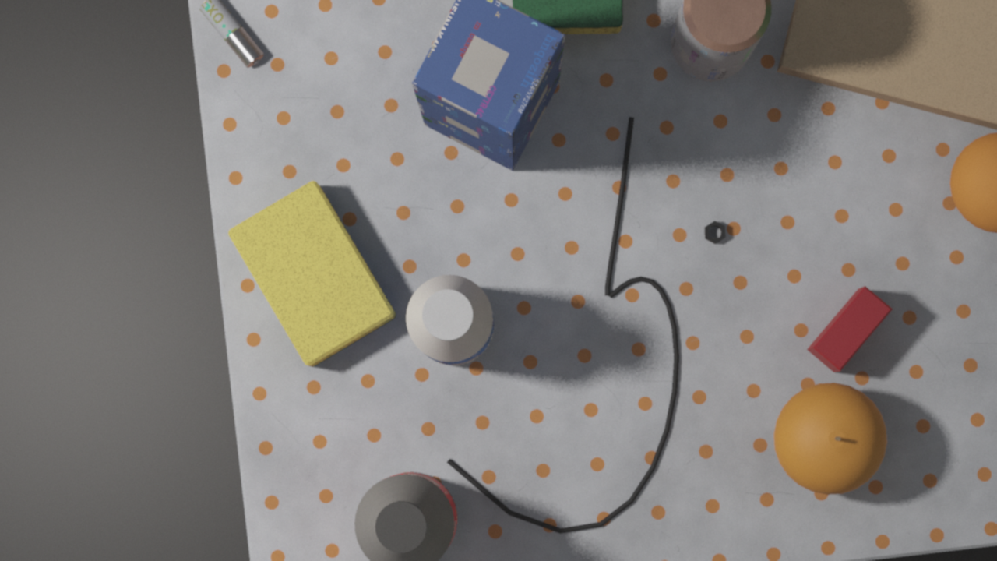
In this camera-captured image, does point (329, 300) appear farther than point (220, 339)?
No

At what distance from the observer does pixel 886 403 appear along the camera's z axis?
64.31 inches

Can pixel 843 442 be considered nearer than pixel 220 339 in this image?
Yes

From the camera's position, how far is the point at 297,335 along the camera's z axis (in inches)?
63.23

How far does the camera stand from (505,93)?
4.740 feet

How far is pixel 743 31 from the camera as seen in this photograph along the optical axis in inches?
59.59

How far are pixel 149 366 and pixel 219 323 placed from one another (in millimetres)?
80

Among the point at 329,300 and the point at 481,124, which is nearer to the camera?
the point at 481,124

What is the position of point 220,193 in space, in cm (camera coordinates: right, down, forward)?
(-18.1, -5.6, 164.5)

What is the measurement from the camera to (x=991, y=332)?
1.64 m

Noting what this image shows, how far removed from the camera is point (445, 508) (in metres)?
1.52

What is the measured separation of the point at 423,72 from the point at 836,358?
34.2cm

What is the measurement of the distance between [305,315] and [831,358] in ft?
1.09

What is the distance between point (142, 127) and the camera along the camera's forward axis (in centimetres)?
248.2

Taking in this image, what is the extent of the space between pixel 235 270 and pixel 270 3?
17.6cm

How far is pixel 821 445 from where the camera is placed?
1.57 m

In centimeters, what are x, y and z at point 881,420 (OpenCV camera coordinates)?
(24.0, 8.8, 158.7)
